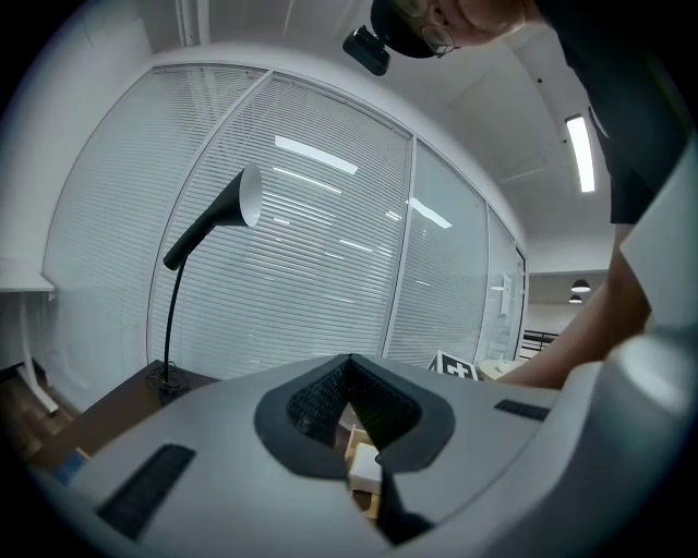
- Determine whether point (276,226) is located at a distance greater than 1 meter from the camera.
1: No 2: Yes
- 1
- Estimate how far from the lens point (262,238) is.
1: 0.06 meters 2: 0.13 meters 3: 0.27 meters 4: 0.57 meters
- 4
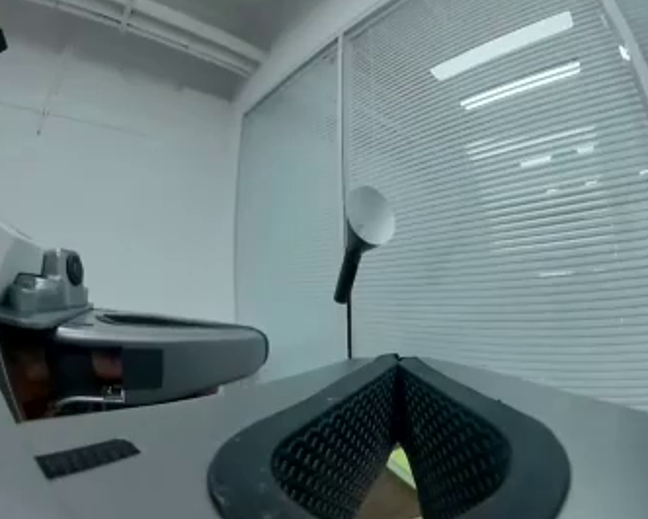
- Determine whether point (356,141) is located at a distance greater than 0.5 meters from the camera.
1: No 2: Yes
- 2
- Estimate how far from the lens point (246,100) is.
1: 1.87 meters 2: 2.95 meters 3: 7.30 meters 4: 4.64 meters
- 1
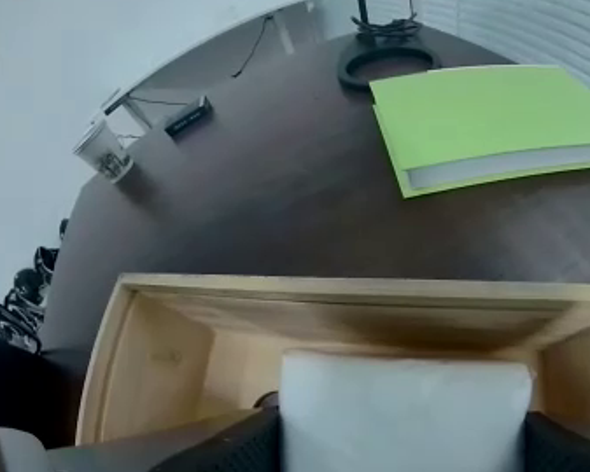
- Determine whether point (419,240) is located at a distance greater than 0.08 meters from the camera.
1: Yes 2: No
- 1
- Estimate how far from the lens point (226,305) is.
1: 0.40 meters 2: 0.69 meters 3: 0.13 meters 4: 0.23 meters
- 3
